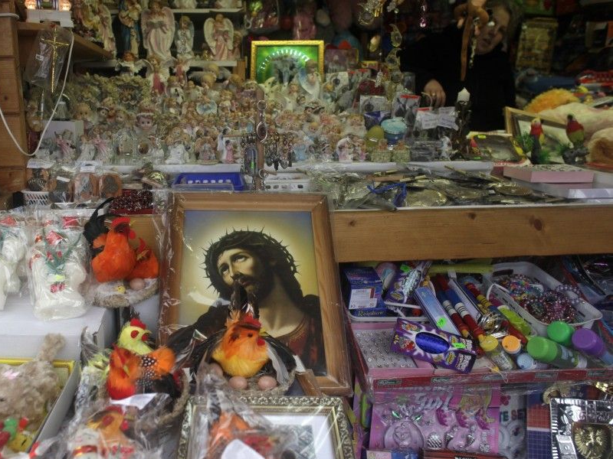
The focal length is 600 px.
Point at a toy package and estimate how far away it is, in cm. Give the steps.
Location: (437, 420)
Opposite edges: (371, 423), (498, 420)
Size in pixels = √((498 − 371)² + (423 − 420)²) = 127 px
Real size ≈ 23.3 cm
Distance from the camera = focal length × real size / size in pixels = 600 × 23.3 / 127 = 110.1 cm
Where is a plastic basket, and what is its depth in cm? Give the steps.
Location: (548, 283)
Opposite edges: (493, 272), (592, 323)
Size in pixels = √((592 − 493)² + (323 − 272)²) = 111 px
Real size ≈ 22.2 cm
Distance from the camera = focal length × real size / size in pixels = 600 × 22.2 / 111 = 120.0 cm
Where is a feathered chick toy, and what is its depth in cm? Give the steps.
Location: (245, 344)
Opposite edges: (224, 329), (289, 376)
Size in pixels = √((289 − 224)² + (376 − 329)²) = 80 px
Real size ≈ 11.2 cm
Distance from the camera = focal length × real size / size in pixels = 600 × 11.2 / 80 = 84.0 cm
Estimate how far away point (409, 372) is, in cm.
102.1
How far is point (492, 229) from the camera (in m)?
1.073
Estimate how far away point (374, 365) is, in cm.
104.3
